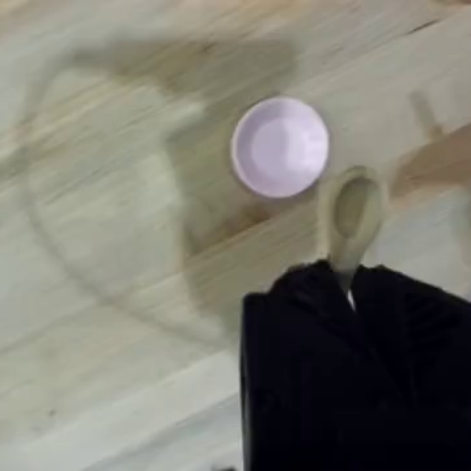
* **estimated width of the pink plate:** 8.0 centimeters.
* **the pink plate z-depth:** 39.0 centimeters.
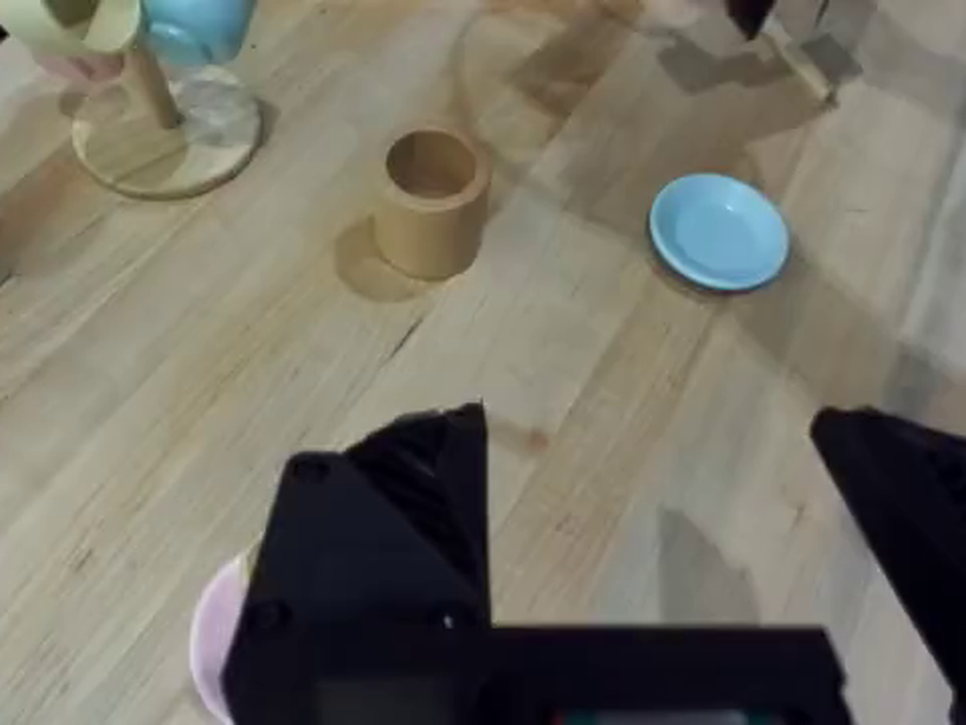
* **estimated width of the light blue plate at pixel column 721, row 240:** 7.9 centimeters.
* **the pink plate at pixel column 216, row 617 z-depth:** 29.9 centimeters.
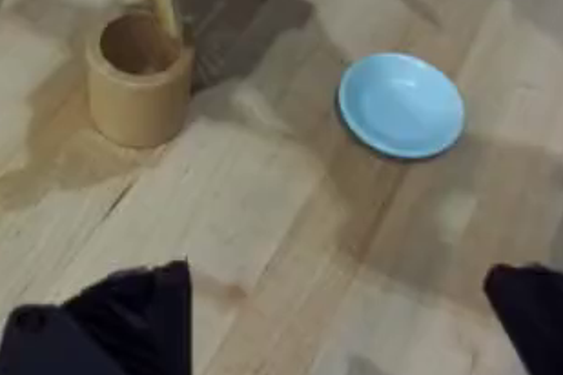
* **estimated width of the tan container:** 5.3 centimeters.
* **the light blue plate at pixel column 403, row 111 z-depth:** 41.8 centimeters.
